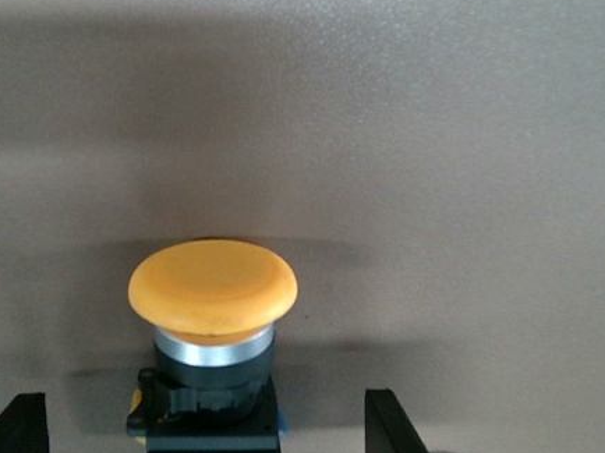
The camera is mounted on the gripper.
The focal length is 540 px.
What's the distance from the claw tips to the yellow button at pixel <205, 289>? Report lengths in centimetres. 5.6
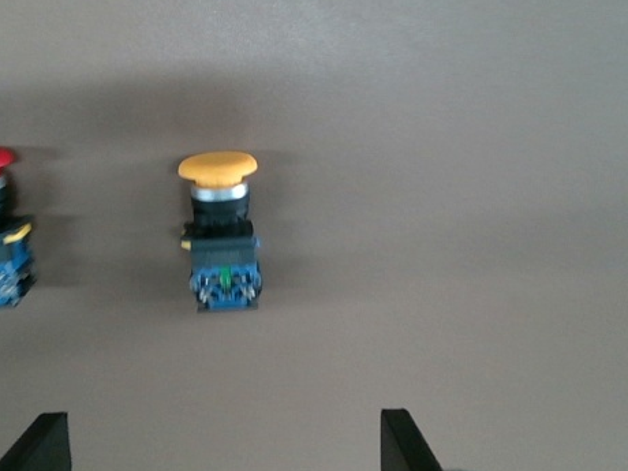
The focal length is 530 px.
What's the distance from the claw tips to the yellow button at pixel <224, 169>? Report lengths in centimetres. 13.1
